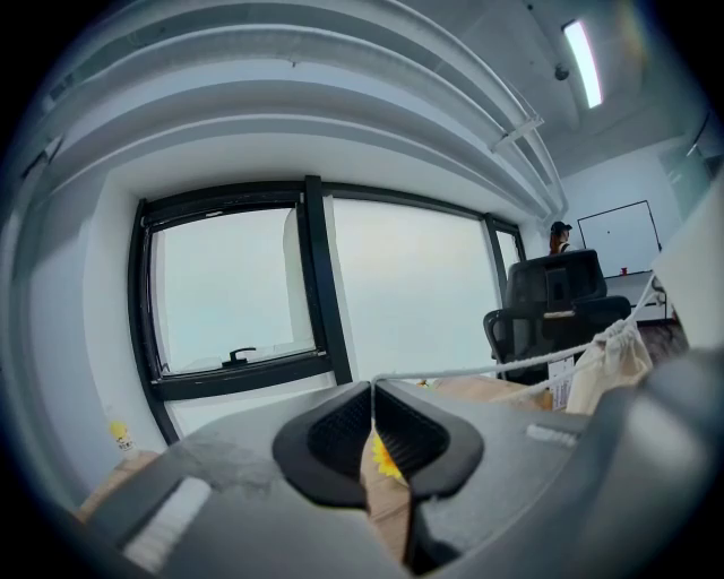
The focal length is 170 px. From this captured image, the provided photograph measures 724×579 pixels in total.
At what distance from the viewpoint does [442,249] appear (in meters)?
1.182

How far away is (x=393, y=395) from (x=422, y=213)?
1.302 meters

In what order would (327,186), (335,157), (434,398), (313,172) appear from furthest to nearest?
(327,186)
(313,172)
(335,157)
(434,398)

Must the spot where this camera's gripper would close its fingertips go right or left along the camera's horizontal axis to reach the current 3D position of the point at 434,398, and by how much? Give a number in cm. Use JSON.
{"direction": "right", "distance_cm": 2.7}

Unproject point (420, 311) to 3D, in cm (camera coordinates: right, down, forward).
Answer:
(33.6, 11.5, 103.2)

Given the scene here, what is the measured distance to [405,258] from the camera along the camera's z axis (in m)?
1.033

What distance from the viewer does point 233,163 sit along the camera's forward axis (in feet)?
1.673

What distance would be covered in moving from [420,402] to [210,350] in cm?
89.7

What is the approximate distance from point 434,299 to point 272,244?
1.007m

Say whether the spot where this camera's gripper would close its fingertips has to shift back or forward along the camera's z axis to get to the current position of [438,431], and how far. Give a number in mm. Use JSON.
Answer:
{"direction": "back", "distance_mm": 57}

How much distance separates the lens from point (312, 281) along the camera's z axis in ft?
2.371

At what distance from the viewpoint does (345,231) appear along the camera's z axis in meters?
0.893

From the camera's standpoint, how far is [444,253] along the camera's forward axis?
3.879 feet

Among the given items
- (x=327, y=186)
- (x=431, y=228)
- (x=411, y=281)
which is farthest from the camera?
(x=431, y=228)

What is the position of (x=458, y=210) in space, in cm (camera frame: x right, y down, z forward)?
(77.8, -69.5, 125.6)

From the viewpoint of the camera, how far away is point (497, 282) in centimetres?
142.1

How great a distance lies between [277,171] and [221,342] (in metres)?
0.824

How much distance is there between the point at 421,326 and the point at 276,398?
87.1cm

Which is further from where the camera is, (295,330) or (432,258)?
(432,258)

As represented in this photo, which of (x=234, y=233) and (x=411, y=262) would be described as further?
(x=411, y=262)

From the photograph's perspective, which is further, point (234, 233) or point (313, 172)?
point (313, 172)

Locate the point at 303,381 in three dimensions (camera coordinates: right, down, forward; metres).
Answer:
(-0.280, 0.398, 0.690)

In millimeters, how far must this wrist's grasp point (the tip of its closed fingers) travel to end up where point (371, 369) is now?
836

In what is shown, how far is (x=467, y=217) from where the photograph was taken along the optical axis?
1.371 metres

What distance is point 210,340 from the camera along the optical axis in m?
0.585

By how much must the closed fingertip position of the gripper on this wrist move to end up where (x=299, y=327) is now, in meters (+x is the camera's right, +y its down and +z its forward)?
(-0.316, 0.104, 0.635)

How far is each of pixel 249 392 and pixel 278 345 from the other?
24.9 centimetres
